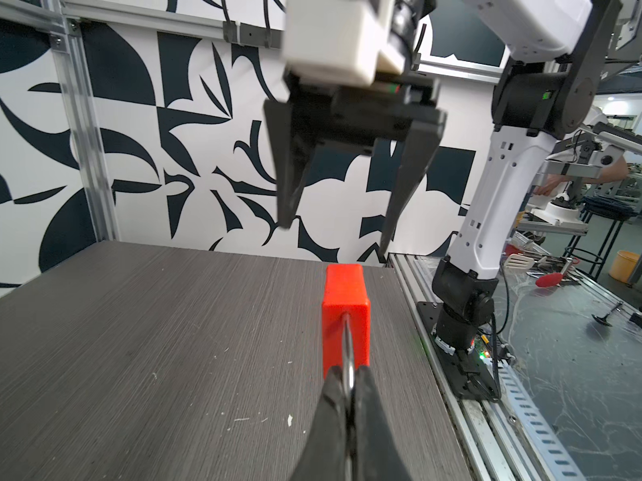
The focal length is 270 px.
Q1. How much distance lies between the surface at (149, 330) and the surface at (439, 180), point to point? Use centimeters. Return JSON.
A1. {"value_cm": 67.2}

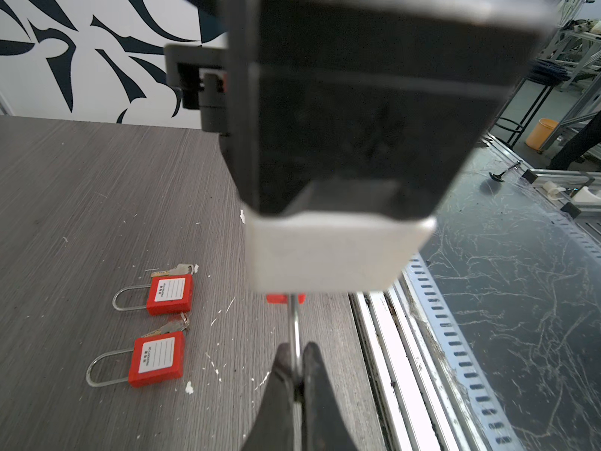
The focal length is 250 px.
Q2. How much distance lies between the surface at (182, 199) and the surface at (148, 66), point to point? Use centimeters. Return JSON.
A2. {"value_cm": 35.0}

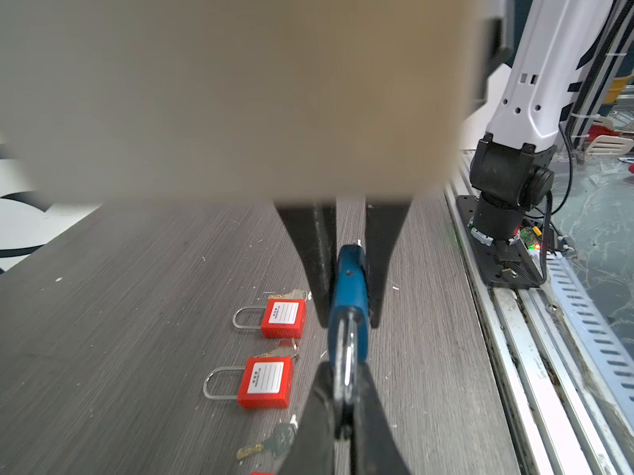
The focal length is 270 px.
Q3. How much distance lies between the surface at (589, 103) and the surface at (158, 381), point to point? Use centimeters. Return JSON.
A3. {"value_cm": 86.3}

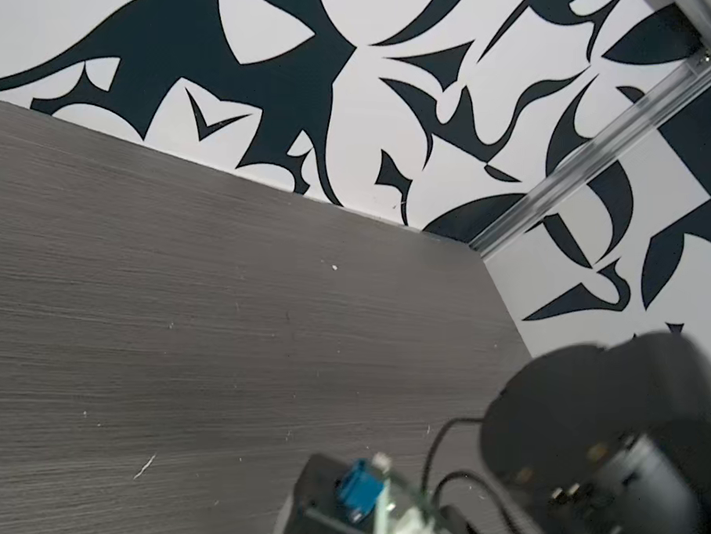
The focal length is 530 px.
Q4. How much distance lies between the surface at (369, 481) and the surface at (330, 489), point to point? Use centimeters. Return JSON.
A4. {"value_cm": 1.9}

